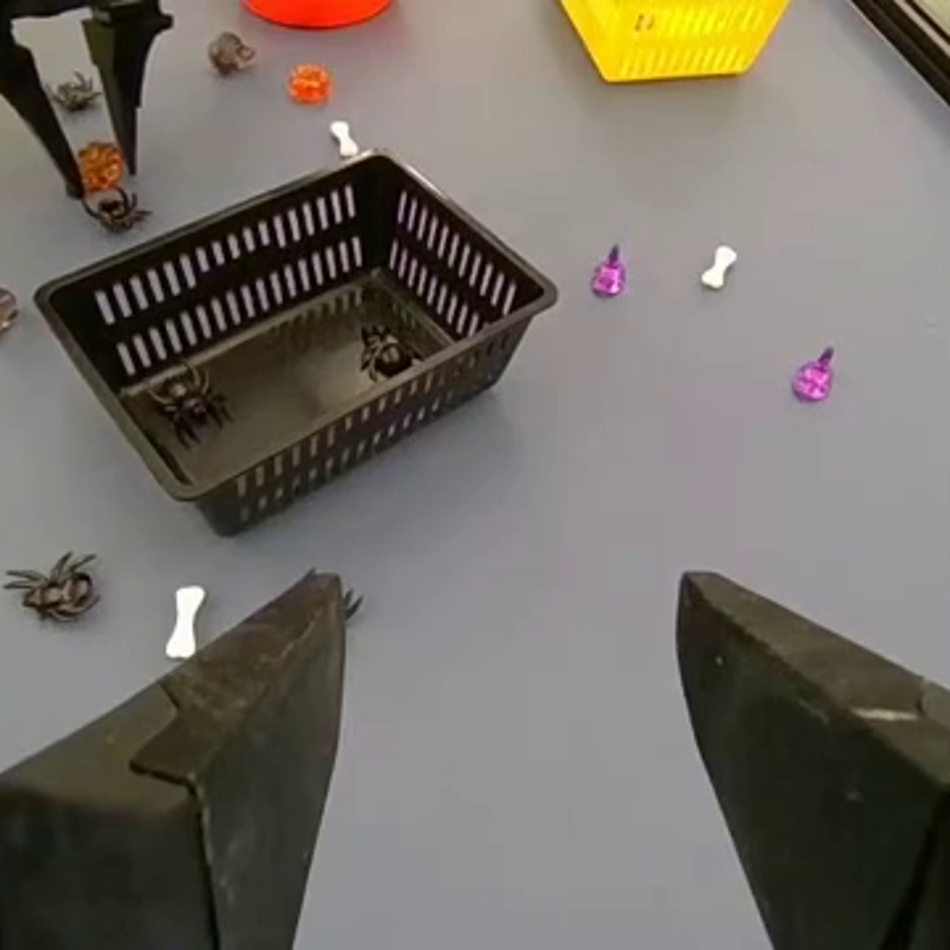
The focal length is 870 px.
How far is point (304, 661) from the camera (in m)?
0.082
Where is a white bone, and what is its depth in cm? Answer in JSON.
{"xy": [191, 595], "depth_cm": 29.0}
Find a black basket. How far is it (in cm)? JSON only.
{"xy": [244, 302], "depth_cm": 35.1}
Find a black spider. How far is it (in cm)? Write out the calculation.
Pixel: (62, 595)
Edges: (14, 590), (93, 585)
Apparent size = √((93 − 14)² + (590 − 585)²) = 79 px
Physical size ≈ 2.8 cm
Depth = focal length × physical size ÷ apparent size = 870 × 2.8 ÷ 79 = 30.8 cm
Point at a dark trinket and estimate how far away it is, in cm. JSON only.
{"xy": [383, 347], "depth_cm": 36.1}
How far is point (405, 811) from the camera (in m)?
0.255
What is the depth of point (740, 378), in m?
0.364
